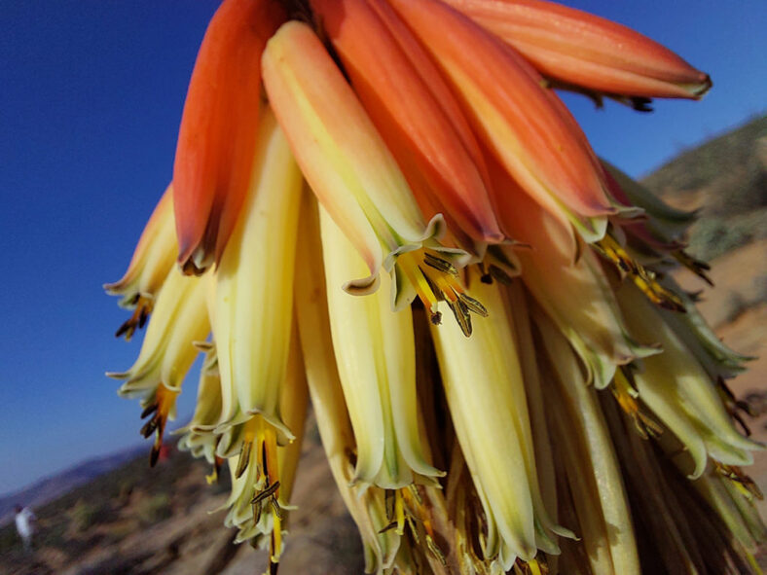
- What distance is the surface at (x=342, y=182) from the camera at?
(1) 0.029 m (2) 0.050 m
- (2) 0.050 m
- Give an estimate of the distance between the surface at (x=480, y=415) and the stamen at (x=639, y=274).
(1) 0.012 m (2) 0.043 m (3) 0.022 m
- (3) 0.022 m
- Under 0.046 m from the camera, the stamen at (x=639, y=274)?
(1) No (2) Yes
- (1) No
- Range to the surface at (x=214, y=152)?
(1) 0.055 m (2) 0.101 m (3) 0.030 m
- (1) 0.055 m
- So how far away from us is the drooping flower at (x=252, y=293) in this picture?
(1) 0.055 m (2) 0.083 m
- (1) 0.055 m
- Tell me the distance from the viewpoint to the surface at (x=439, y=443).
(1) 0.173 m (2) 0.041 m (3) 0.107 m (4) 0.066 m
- (4) 0.066 m
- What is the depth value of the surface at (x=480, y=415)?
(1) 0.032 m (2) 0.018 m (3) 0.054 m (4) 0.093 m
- (3) 0.054 m
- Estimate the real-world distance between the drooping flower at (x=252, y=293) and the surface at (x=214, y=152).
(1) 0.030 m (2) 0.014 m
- (2) 0.014 m
